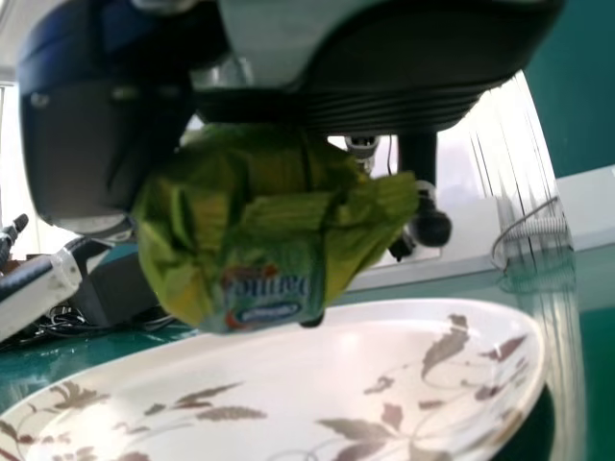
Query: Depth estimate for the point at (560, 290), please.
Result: approx. 273 millimetres
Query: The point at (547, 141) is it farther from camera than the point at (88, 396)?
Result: yes
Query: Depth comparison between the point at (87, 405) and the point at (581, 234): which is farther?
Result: the point at (581, 234)
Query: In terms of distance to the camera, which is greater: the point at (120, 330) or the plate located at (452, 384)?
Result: the point at (120, 330)
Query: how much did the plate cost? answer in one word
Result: unknown
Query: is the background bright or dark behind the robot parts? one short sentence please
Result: it's bright, with some areas looking washed out.
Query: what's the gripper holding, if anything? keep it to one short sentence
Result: it's holding a crinkly green and yellow packet.
